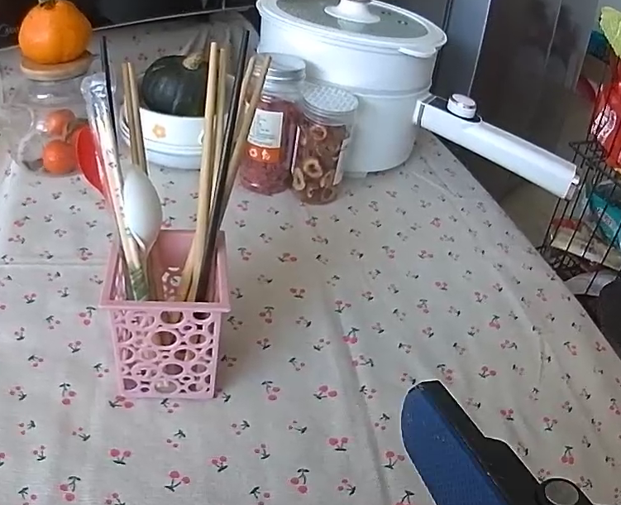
### I'd like to know which is nearer the camera: the point at (16, 390) or the point at (337, 74).
The point at (16, 390)

### Which one is closer up, the point at (222, 488) or the point at (43, 161)?
The point at (222, 488)

### From where the camera stands, is the point at (9, 351) or the point at (468, 350) closer?
The point at (9, 351)

